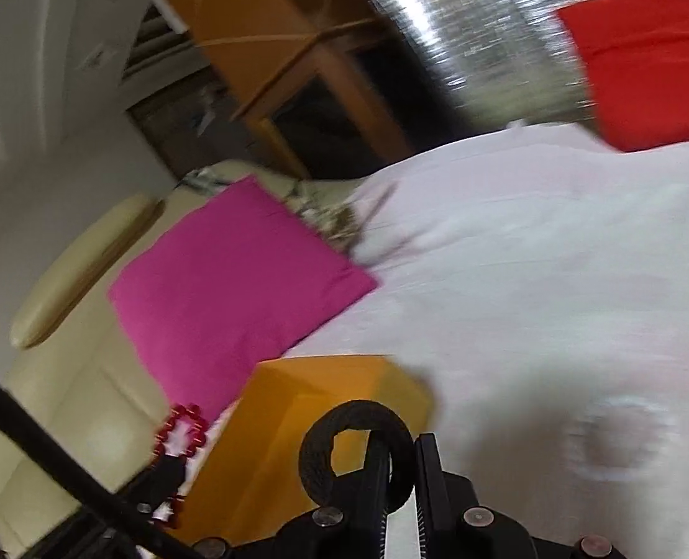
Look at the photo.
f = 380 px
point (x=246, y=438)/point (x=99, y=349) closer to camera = Point (x=246, y=438)
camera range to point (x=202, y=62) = 428.1 cm
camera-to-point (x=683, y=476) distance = 12.0 cm
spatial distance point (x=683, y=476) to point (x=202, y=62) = 557.0 cm
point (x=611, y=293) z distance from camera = 25.8 cm
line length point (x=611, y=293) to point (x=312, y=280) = 41.7 cm
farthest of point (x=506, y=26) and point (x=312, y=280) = Point (x=506, y=26)
